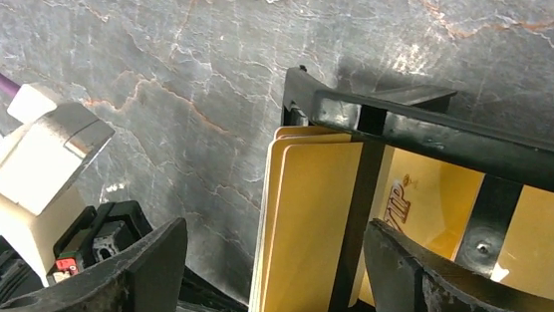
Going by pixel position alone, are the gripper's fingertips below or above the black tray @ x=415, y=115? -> below
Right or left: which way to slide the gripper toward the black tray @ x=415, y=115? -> right
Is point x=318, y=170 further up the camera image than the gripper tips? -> yes
